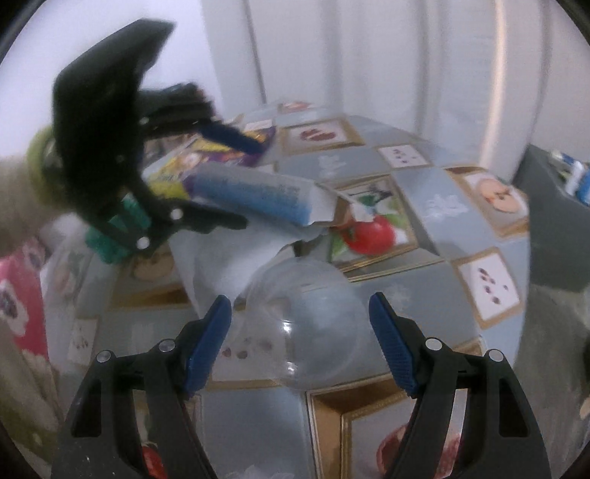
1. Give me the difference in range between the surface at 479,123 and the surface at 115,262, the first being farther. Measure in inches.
14.2
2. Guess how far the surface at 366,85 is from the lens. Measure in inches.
32.5
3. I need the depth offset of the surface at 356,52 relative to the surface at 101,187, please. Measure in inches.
24.7
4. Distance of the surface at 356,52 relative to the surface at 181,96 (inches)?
37.5
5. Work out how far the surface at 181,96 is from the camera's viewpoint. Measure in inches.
6.3
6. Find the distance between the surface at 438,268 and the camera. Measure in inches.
6.7
